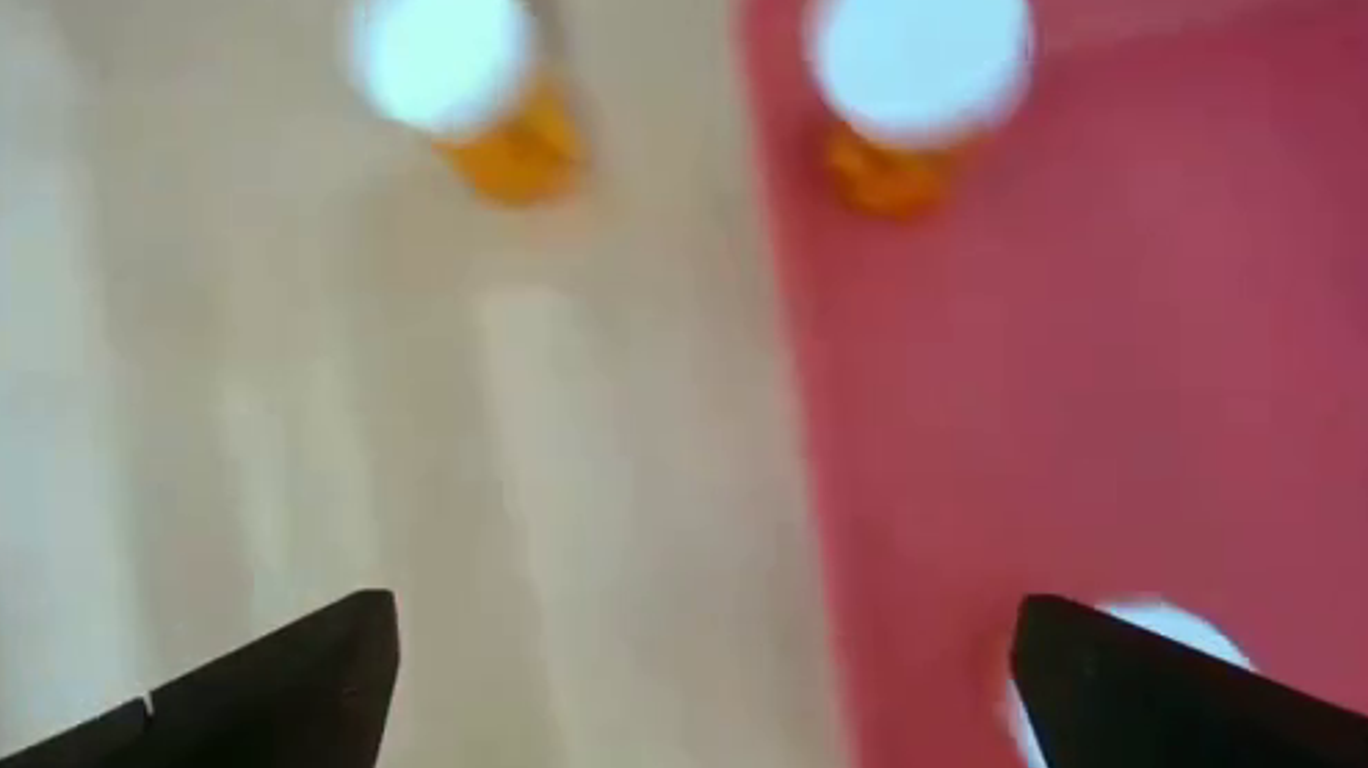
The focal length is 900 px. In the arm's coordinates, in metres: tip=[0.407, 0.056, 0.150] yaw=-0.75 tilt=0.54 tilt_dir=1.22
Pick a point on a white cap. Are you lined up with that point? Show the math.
White cap: pixel (921, 37)
Where the gripper would land: (751, 617)
Gap right in the picture: about 0.046 m
Gap up in the picture: about 0.129 m
Picture right, in the arm's axes = (cos(yaw), sin(yaw)) = (cos(-0.75), sin(-0.75)) = (0.732, -0.682)
Picture up, in the arm's axes = (-sin(yaw), cos(yaw)) = (0.682, 0.732)
Move = gap right * picture right + gap up * picture up = 0.046 * (0.732, -0.682) + 0.129 * (0.682, 0.732) = (0.122, 0.063) m
Goal = tip + move = (0.407, 0.056) + (0.122, 0.063) = (0.529, 0.119) m
Distance to move = sqrt(0.122^2 + 0.063^2) = 0.137 m
Lined up (within 0.02 m)? 0.137 >= 0.02, so no
